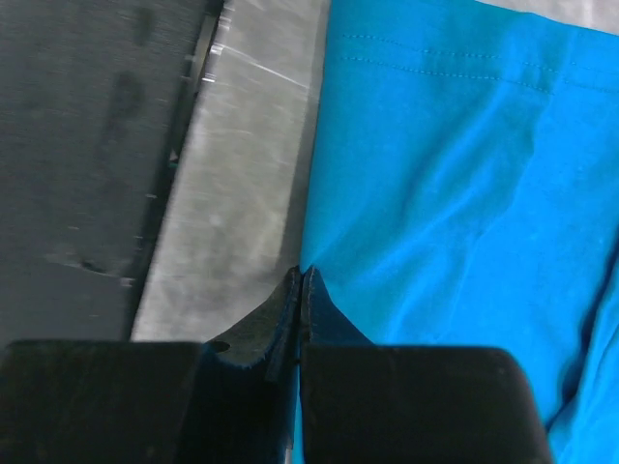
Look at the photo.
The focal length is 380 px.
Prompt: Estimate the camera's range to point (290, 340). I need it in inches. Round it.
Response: Around 3 in

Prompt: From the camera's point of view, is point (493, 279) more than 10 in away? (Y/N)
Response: N

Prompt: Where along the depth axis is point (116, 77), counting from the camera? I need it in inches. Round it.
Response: Around 5 in

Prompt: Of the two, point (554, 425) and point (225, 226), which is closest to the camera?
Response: Point (225, 226)

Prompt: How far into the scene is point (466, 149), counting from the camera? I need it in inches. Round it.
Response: Around 6 in

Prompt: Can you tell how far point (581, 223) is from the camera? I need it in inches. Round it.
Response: Around 7 in

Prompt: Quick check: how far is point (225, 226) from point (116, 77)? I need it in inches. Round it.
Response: Around 2 in

